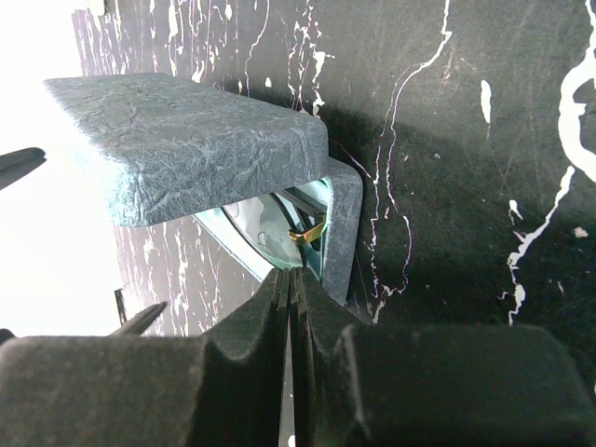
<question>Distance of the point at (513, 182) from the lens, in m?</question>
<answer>0.090 metres</answer>
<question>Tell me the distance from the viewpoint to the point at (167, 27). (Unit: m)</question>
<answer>0.251 metres</answer>
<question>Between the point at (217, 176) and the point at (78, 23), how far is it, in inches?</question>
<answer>22.5 inches</answer>
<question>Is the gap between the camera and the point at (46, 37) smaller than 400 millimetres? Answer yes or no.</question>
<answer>No</answer>
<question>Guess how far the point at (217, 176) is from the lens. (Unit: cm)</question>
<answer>9.5 centimetres</answer>
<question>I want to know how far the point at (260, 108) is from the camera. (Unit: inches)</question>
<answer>5.0 inches</answer>
